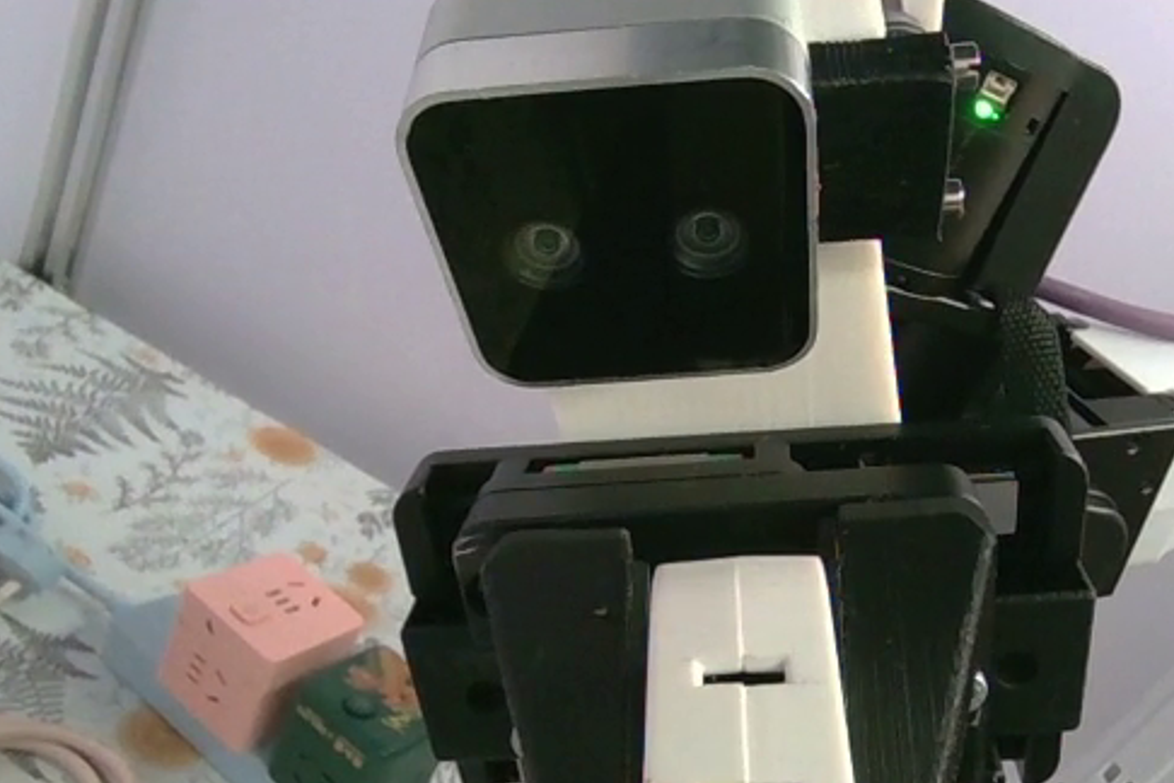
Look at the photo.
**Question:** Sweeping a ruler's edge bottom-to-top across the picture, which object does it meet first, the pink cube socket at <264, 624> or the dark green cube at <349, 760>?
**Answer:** the dark green cube

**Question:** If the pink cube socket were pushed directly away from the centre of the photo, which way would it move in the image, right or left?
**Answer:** left

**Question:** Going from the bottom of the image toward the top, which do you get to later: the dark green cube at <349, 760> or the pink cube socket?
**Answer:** the pink cube socket

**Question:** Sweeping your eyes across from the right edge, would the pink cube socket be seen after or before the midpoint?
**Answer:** after

